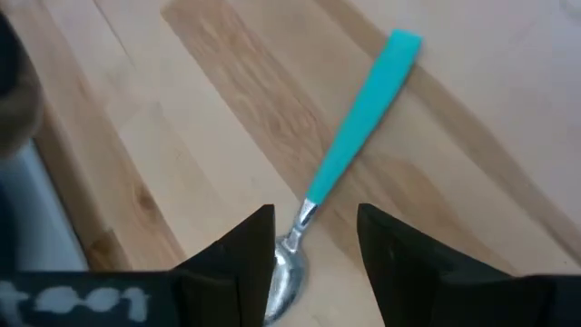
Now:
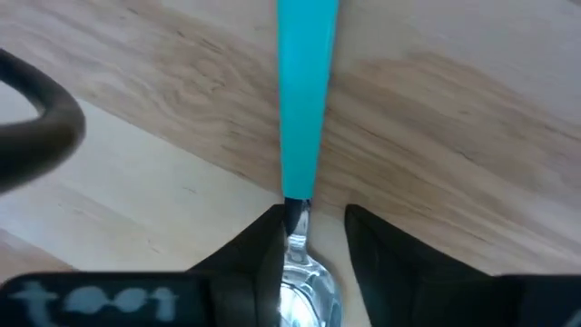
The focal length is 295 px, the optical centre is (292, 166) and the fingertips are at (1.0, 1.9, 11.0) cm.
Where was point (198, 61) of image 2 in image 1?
[298, 115]
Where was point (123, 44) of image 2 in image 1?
[266, 89]
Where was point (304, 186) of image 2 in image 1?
[319, 195]
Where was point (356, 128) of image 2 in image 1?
[361, 184]
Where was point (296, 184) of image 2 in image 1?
[315, 193]
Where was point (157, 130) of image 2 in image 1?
[256, 136]
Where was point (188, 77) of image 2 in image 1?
[289, 120]
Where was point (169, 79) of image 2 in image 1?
[278, 116]
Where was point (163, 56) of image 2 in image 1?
[282, 104]
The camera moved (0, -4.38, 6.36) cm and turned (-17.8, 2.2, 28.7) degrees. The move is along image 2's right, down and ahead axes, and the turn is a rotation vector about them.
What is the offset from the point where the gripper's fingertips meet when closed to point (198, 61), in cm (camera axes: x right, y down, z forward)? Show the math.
In image 1: (298, 115)
Lens distortion: small
With the camera's turn undone = (298, 115) rotated by (17.8, -2.2, -28.7) degrees = (235, 23)
Disparity in y = 23 - 61 = -38 px
Pixels from centre = 23 - 166 = -143 px
Depth = (focal length × move down - pixels from centre × move ahead) / disparity = (295 × (-4.38) - (-143) × 6.36) / (-38) = (-1292.1 - (-909.48)) / (-38) = -382.62 / (-38) = 10.1 cm
Right of the camera = (x - centre x) × depth / focal length = (198 - 292) × 10.1 / 295 = -3.2 cm
Down from the camera = (y - centre y) × depth / focal length = (61 - 166) × 10.1 / 295 = -3.6 cm
Offset = (right, down, depth) - fingertips = (-3.2, -3.6, 10.1) - (1.0, 1.9, 11.0) = (-4.2, -5.5, -0.9) cm
Would the fingertips close on that exact spot? no
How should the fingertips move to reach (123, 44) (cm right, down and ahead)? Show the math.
In image 1: (266, 89)
Lens distortion: small
With the camera's turn undone = (266, 89) rotated by (17.8, -2.2, -28.7) degrees = (187, 12)
Disparity in x = 187 - 123 = 64 px
Pixels from centre = 187 - 292 = -105 px
Depth = (focal length × move right - pixels from centre × move ahead) / disparity = (295 × 0 - (-105) × 6.36) / 64 = (0 - (-667.8)) / 64 = 667.8 / 64 = 10.4 cm
Right of the camera = (x - centre x) × depth / focal length = (123 - 292) × 10.4 / 295 = -6.0 cm
Down from the camera = (y - centre y) × depth / focal length = (44 - 166) × 10.4 / 295 = -4.3 cm
Offset = (right, down, depth) - fingertips = (-6.0, -4.3, 10.4) - (1.0, 1.9, 11.0) = (-7.0, -6.2, -0.6) cm
Would the fingertips close on that exact spot? no
